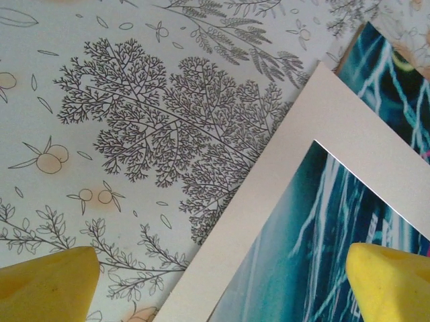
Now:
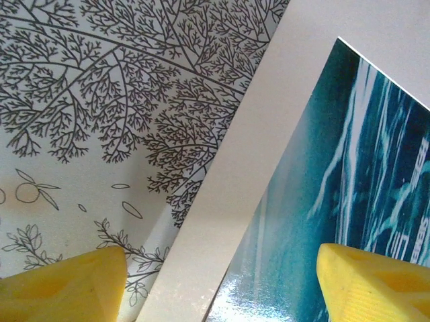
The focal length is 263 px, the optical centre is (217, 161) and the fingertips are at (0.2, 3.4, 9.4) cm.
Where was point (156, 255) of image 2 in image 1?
[175, 258]
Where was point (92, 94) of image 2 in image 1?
[158, 144]
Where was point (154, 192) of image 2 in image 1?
[182, 211]
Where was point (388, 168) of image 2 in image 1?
[348, 231]
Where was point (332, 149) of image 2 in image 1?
[308, 210]
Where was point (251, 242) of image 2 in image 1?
[246, 268]
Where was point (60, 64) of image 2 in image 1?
[144, 124]
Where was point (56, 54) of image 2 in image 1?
[143, 118]
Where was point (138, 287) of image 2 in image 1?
[158, 280]
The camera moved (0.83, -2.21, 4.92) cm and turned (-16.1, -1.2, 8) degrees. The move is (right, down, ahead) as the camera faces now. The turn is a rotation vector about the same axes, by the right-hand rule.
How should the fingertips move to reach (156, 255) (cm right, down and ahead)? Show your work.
In image 1: (175, 258)
Lens distortion: small
Without the rotation = (175, 258) rotated by (16.1, 1.2, -8) degrees = (191, 184)
Parallax in y = 184 - 255 = -71 px
Pixels from centre = 184 - 161 = 23 px
Depth = (focal length * move down - pixels from centre * move ahead) / parallax = (263 * (-2.21) - 23 * 4.92) / (-71) = (-581.23 - 113.16) / (-71) = -694.39 / (-71) = 9.8 cm
Right of the camera = (x - centre x) * depth / focal length = (156 - 217) * 9.8 / 263 = -2.3 cm
Down from the camera = (y - centre y) * depth / focal length = (255 - 161) * 9.8 / 263 = 3.5 cm
Offset = (right, down, depth) - fingertips = (-2.3, 3.5, 9.8) - (0.2, 3.4, 9.4) = (-2.5, 0.1, 0.4) cm
Would closing now pinch that exact spot? maybe
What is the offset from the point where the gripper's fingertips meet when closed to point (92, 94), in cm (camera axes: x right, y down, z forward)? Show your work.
In image 1: (158, 144)
Lens distortion: small
Without the rotation = (158, 144) rotated by (16.1, 1.2, -8) degrees = (153, 76)
Parallax in x = 153 - 92 = 61 px
Pixels from centre = 153 - 217 = -64 px
Depth = (focal length * move right - pixels from centre * move ahead) / parallax = (263 * 0.83 - (-64) * 4.92) / 61 = (218.29 - (-314.88)) / 61 = 533.17 / 61 = 8.7 cm
Right of the camera = (x - centre x) * depth / focal length = (92 - 217) * 8.7 / 263 = -4.1 cm
Down from the camera = (y - centre y) * depth / focal length = (94 - 161) * 8.7 / 263 = -2.2 cm
Offset = (right, down, depth) - fingertips = (-4.1, -2.2, 8.7) - (0.2, 3.4, 9.4) = (-4.3, -5.6, -0.7) cm
Would closing now pinch that exact spot? no
